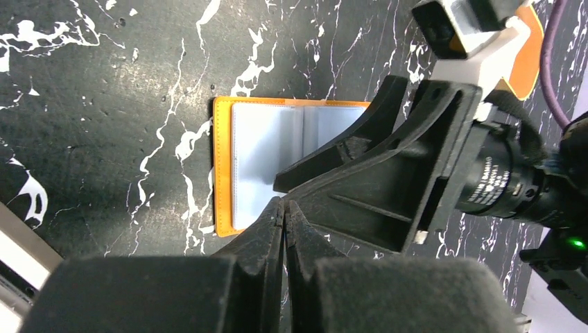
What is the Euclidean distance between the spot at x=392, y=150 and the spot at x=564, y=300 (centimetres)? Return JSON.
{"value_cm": 16.5}
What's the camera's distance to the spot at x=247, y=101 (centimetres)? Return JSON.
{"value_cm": 22.0}
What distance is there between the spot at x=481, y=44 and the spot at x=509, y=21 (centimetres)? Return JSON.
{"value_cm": 1.6}
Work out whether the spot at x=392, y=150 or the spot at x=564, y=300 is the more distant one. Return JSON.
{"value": "spot at x=564, y=300"}
